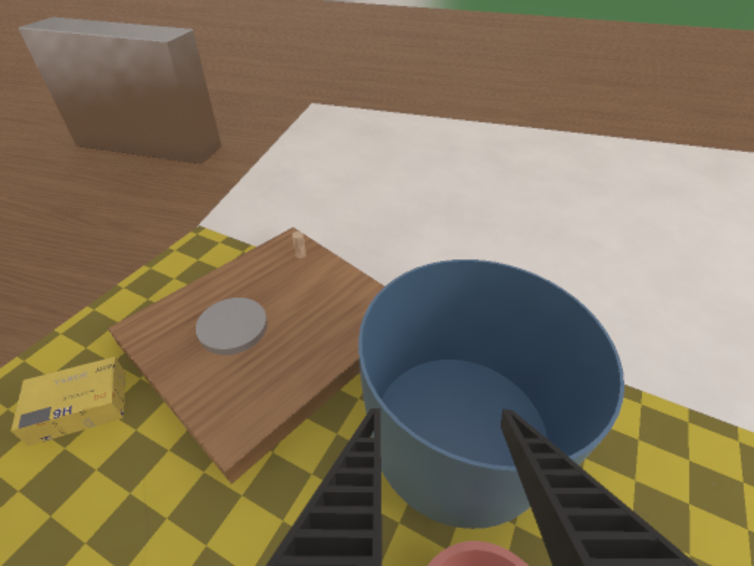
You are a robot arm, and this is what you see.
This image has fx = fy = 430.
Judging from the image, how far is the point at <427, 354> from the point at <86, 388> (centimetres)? 20.9
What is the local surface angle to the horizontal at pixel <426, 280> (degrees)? 88
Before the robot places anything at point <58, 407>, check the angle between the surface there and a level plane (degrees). 1
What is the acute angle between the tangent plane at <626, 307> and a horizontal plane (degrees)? 0
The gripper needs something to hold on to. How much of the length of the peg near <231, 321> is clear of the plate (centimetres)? 0.6
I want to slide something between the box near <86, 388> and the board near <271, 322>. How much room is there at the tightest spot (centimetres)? 0.7
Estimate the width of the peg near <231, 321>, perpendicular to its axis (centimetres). 4.6
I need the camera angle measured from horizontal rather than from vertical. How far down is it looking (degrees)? 44
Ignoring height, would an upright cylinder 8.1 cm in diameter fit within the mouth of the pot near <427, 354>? Yes
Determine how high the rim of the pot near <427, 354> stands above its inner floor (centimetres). 8.2
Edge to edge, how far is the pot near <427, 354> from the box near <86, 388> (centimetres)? 14.8
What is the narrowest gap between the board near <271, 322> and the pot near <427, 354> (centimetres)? 2.0
